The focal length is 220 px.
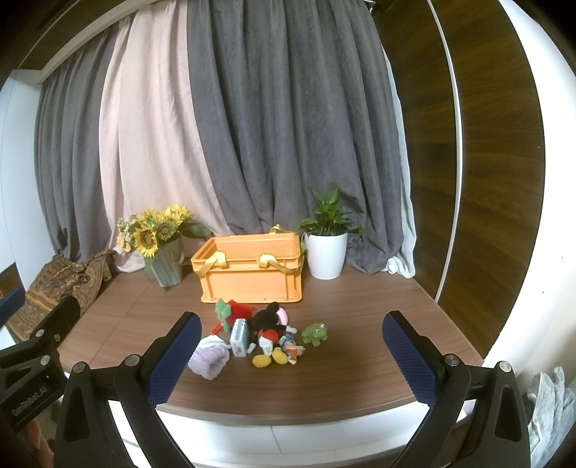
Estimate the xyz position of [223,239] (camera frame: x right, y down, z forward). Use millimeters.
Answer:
(-224, -26, 703)

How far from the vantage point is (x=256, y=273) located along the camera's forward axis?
56.1cm

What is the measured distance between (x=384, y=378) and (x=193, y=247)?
2.550 feet

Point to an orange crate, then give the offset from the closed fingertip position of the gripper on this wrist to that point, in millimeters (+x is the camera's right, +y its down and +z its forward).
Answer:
(250, 272), offset (-105, 28, 429)

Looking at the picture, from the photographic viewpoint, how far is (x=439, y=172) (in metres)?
0.474

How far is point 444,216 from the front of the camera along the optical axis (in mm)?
484

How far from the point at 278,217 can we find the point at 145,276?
59.5cm

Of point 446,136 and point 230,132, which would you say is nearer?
point 446,136

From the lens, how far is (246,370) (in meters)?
0.385

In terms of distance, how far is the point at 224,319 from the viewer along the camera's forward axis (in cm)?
48.7

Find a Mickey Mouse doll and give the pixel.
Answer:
(270, 329)

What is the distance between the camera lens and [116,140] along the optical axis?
595 mm

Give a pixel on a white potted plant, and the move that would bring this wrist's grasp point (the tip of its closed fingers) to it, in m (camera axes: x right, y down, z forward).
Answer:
(328,245), offset (0.106, -0.042, 0.515)

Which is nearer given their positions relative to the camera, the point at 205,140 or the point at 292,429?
the point at 292,429

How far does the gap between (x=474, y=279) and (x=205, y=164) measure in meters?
0.923

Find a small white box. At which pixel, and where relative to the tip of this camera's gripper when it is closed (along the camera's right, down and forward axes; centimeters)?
(240, 337), offset (-10.3, 14.5, 28.4)

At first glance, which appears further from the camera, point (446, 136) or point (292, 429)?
point (446, 136)

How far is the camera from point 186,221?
71.4cm

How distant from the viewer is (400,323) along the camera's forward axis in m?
0.088

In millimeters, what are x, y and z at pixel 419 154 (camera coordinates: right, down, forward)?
(388, -280, 551)

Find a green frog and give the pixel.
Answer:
(316, 333)

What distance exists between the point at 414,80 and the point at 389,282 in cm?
66.0
